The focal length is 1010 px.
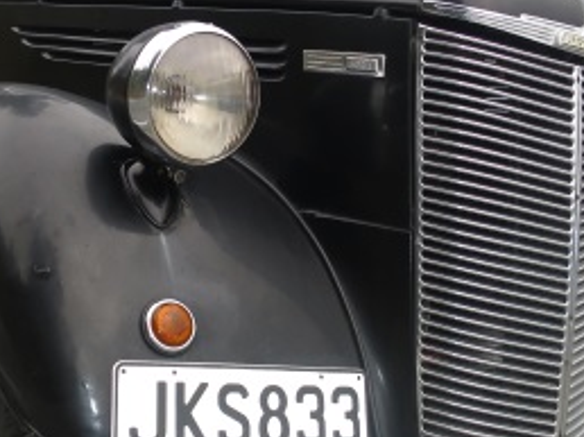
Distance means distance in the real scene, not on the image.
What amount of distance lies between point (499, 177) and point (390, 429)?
536mm

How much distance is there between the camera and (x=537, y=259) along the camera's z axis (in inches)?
80.5

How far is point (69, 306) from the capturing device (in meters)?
1.81

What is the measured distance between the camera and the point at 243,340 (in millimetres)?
1886

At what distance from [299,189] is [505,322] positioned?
1.67 feet

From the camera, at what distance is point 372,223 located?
80.9 inches

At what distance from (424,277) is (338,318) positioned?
0.62 ft

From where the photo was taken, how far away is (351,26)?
2065 millimetres

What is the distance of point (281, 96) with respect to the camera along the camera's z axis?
218cm

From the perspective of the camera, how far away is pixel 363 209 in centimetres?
207

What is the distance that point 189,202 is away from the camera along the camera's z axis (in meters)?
2.02

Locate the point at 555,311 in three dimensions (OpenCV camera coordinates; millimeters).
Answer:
(533, 188, 2058)

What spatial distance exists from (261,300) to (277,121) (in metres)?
0.44

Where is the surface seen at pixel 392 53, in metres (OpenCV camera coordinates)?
(0.20, -0.33, 2.02)

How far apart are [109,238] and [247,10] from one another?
63 cm

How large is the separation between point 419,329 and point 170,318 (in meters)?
0.50

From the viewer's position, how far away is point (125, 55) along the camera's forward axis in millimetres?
1913

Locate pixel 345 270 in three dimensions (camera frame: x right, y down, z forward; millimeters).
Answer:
(109, 107, 2084)
